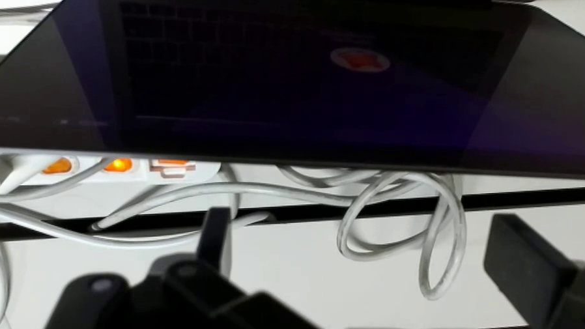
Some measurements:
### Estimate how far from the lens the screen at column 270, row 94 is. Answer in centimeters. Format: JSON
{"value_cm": 18.8}

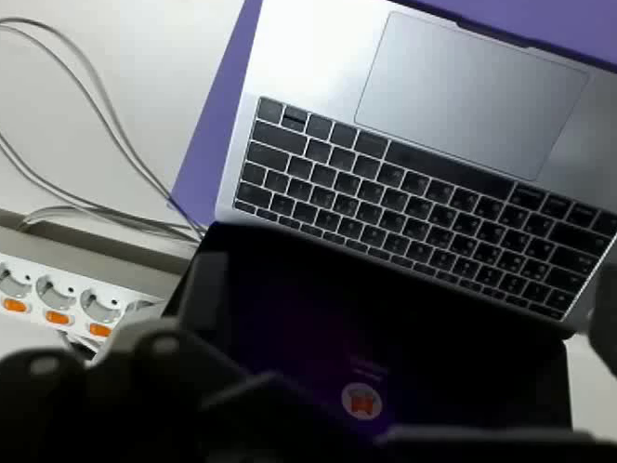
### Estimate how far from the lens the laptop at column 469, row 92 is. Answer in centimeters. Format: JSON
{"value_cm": 46.9}

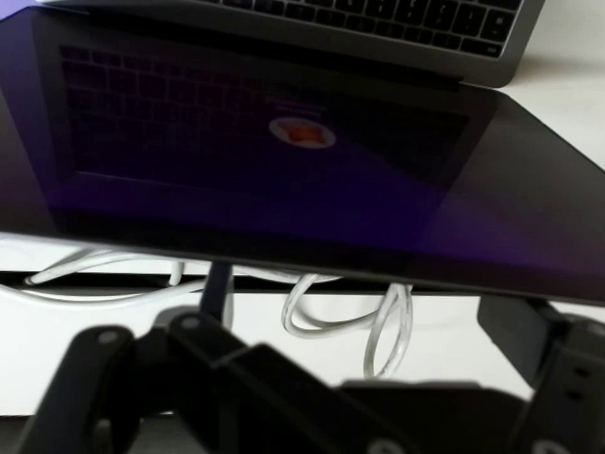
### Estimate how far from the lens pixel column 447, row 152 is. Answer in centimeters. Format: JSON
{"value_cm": 20.9}

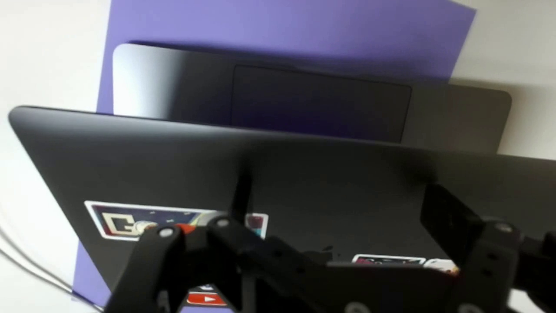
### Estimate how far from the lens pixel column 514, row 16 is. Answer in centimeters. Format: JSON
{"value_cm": 24.8}

